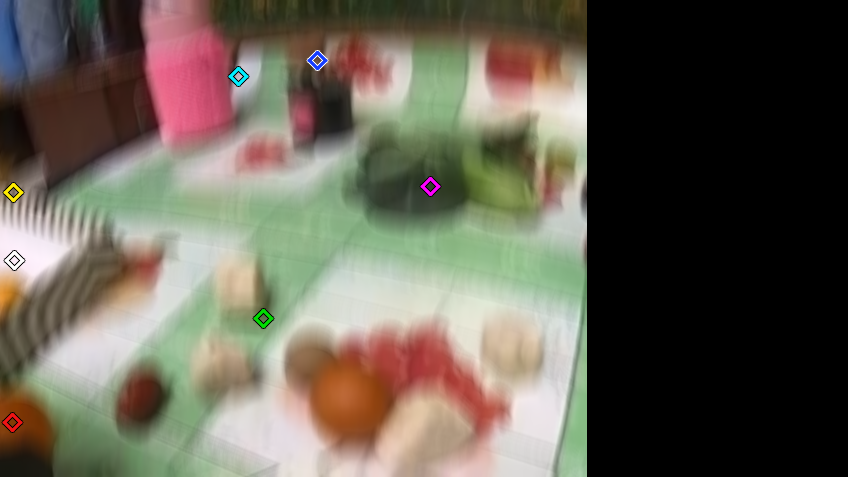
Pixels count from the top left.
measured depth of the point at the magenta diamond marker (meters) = 0.316
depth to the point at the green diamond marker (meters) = 0.252
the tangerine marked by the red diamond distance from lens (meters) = 0.135
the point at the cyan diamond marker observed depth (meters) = 0.645
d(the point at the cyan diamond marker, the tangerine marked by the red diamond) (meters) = 0.574
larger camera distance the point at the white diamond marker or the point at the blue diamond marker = point at the blue diamond marker
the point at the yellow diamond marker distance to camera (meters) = 1.797
